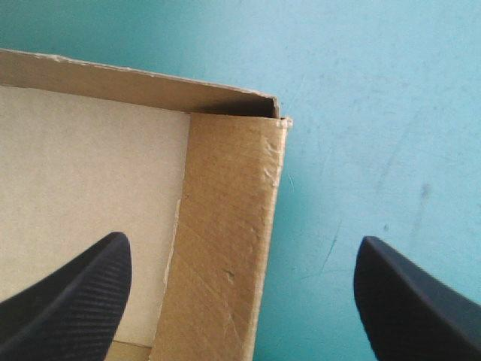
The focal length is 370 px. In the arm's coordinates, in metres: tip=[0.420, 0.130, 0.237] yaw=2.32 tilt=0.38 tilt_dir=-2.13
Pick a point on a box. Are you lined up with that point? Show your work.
Box: at (166, 161)
Spot straight below the gripper: (261, 210)
Error right in the image ≈ -0.068 m
Error up in the image ≈ 0.033 m
Image right, in the arm's axes = (cos(yaw), sin(yaw)) = (cos(2.32), sin(2.32)) = (-0.681, 0.732)
Image up, in the arm's axes = (-sin(yaw), cos(yaw)) = (-0.732, -0.681)
Move = error right * image right + error up * image up = -0.068 * (-0.681, 0.732) + 0.033 * (-0.732, -0.681) = (0.022, -0.072) m
Goal = tip + move = (0.420, 0.130) + (0.022, -0.072) = (0.442, 0.058) m
Length of the move = sqrt(0.022^2 + (-0.072)^2) = 0.075 m
Lined up (within 0.02 m)? 0.075 >= 0.02, so no
